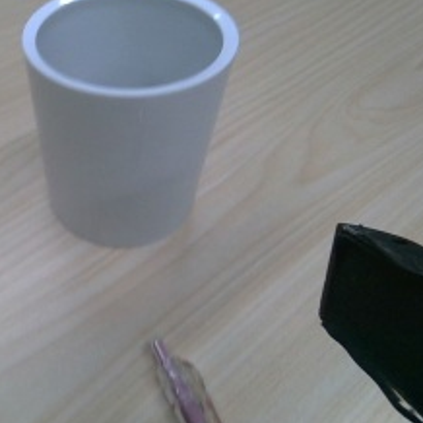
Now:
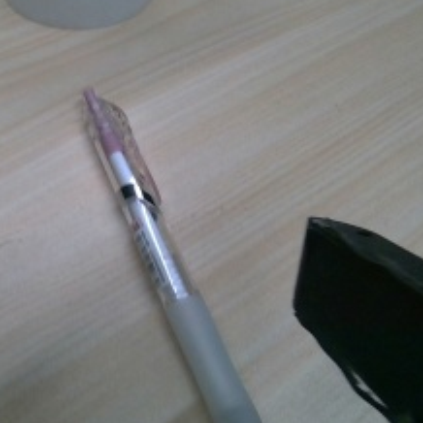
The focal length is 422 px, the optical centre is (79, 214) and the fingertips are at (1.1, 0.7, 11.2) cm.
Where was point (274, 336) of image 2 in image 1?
out of view
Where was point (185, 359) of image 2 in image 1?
out of view
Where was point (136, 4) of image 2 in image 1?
[184, 217]
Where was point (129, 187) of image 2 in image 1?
out of view
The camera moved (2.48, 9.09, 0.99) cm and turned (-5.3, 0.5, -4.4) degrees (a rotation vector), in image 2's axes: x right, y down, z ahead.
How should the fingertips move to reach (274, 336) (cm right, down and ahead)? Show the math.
Same point in image 1: out of view, so can't triangulate
Estimated depth ≈ 12.6 cm
Right of the camera = (x - centre x) × depth / focal length = (274 - 79) × 12.6 / 422 = 5.8 cm
Down from the camera = (y - centre y) × depth / focal length = (336 - 214) × 12.6 / 422 = 3.6 cm
From the fingertips = (right, down, depth) - fingertips = (5.8, 3.6, 12.6) - (1.1, 0.7, 11.2) = (4.7, 2.9, 1.4) cm
Would the fingertips close on that exact spot? no
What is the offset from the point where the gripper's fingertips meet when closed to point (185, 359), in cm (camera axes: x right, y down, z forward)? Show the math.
Same point in image 1: out of view, so can't triangulate
Estimated depth ≈ 12.2 cm
Right of the camera = (x - centre x) × depth / focal length = (185 - 79) × 12.2 / 422 = 3.1 cm
Down from the camera = (y - centre y) × depth / focal length = (359 - 214) × 12.2 / 422 = 4.2 cm
From the fingertips = (right, down, depth) - fingertips = (3.1, 4.2, 12.2) - (1.1, 0.7, 11.2) = (2.0, 3.5, 1.0) cm
Would the fingertips close on that exact spot? no
